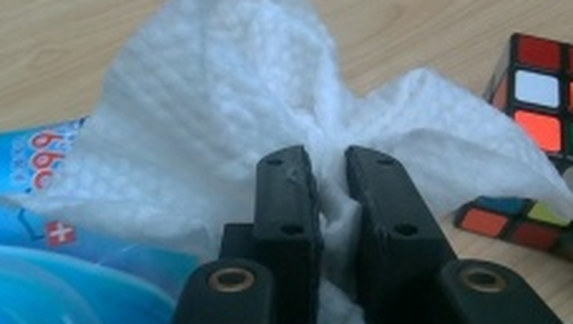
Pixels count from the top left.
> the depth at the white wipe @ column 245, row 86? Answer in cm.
11.6
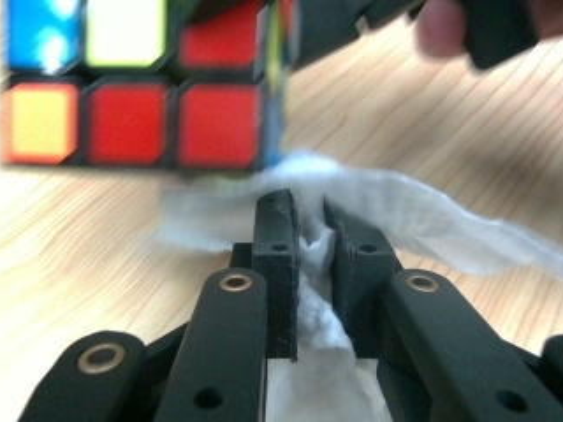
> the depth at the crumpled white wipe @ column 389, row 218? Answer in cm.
10.7
